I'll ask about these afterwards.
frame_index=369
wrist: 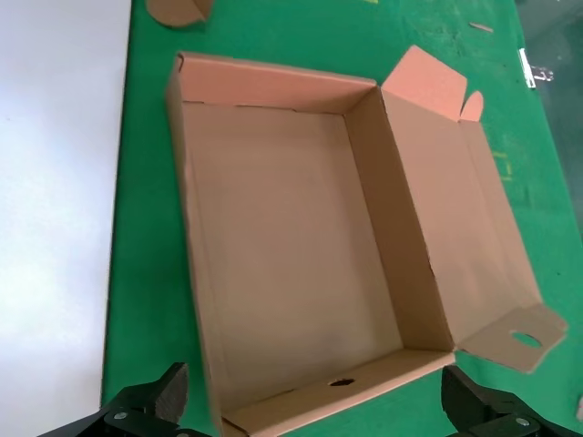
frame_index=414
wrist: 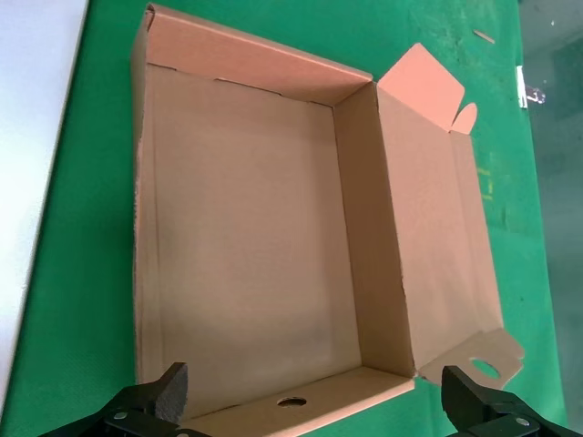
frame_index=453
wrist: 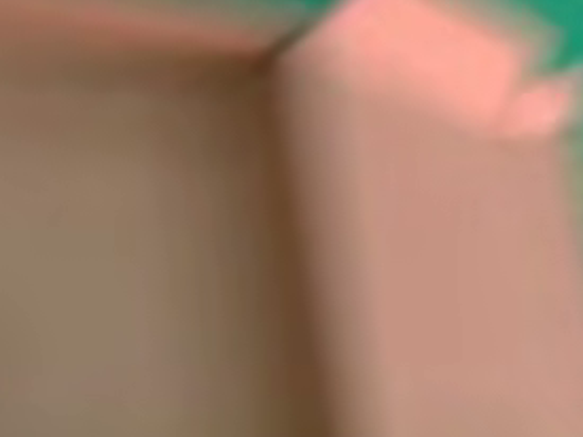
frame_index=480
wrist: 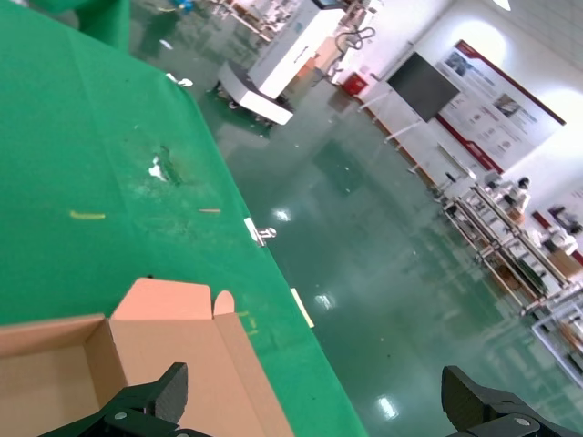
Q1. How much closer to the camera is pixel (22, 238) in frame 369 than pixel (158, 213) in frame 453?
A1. 11.9 cm.

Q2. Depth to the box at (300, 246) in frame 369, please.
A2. ~29.2 cm.

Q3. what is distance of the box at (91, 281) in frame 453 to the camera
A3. ~30.2 cm.

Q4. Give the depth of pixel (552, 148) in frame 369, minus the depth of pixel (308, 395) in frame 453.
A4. 20.5 cm.

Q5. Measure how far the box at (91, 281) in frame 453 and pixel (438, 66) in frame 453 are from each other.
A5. ~19.5 cm.

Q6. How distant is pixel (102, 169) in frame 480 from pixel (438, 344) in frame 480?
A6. ~277.4 cm.

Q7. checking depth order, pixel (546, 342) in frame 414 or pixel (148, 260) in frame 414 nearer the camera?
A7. Pixel (148, 260) in frame 414.

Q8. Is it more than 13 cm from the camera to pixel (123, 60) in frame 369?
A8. Yes.

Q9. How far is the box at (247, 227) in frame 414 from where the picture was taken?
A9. ~25.8 cm.

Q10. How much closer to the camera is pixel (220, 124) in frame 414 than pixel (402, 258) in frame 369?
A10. 5.1 cm.

